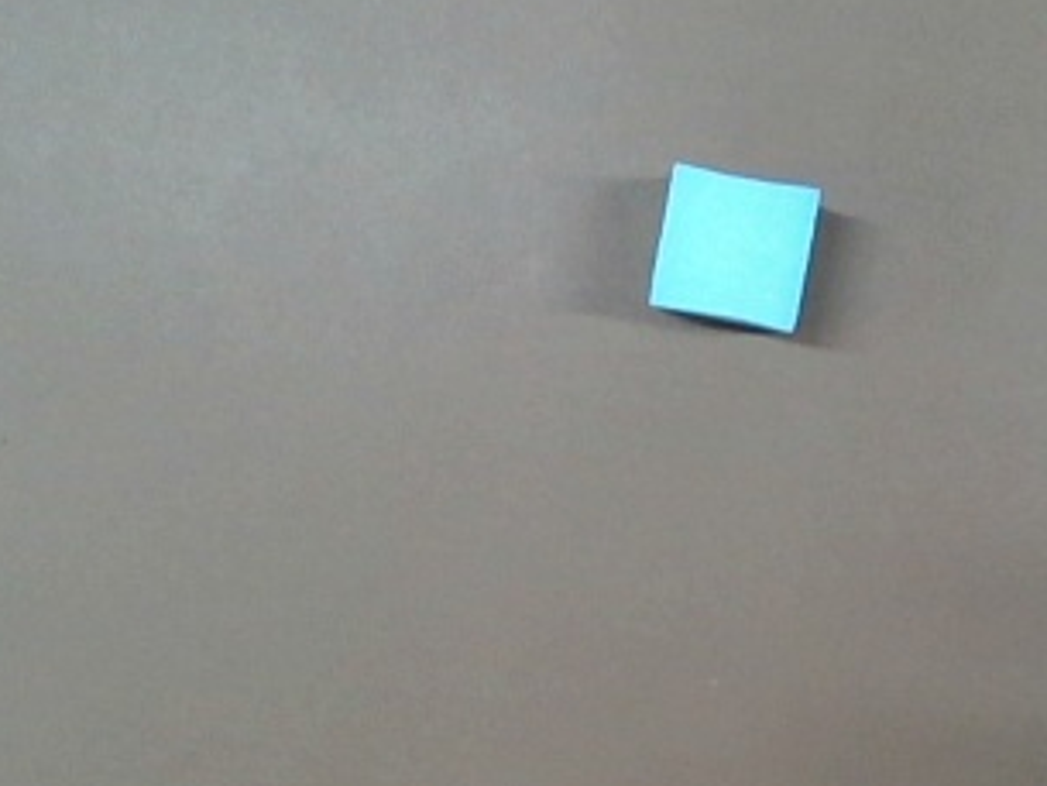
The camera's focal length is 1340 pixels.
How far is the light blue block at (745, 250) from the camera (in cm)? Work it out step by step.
Real span ≈ 6.3 cm
Edge pixels: (660, 235), (809, 262)
Apparent span = sqrt((809 - 660)^2 + (262 - 235)^2) = 151 px
Depth = focal length * real span / apparent span = 1340 * 6.3 / 151 = 55.9 cm
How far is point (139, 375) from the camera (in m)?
0.620
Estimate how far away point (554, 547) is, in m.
0.629
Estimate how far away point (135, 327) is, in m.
0.617
